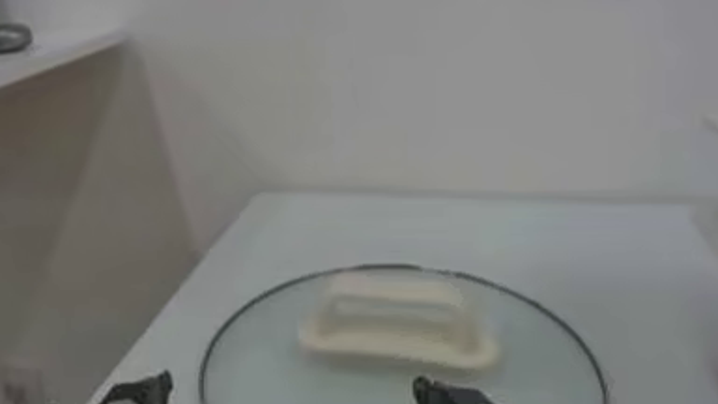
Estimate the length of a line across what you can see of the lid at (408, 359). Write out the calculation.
True span: about 28.4 cm
Edges: (210, 346), (601, 373)
Span in pixels = sqrt((601 - 210)^2 + (373 - 346)^2) = 392 px
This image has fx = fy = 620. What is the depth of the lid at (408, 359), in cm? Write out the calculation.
Distance = focal length * true span / span in pixels = 620 * 28.4 / 392 = 44.9 cm
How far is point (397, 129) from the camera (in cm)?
70.4
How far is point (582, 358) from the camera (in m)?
0.435
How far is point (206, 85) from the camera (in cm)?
75.2
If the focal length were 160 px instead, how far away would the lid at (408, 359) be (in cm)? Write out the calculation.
Distance = focal length * true span / span in pixels = 160 * 28.4 / 392 = 11.6 cm
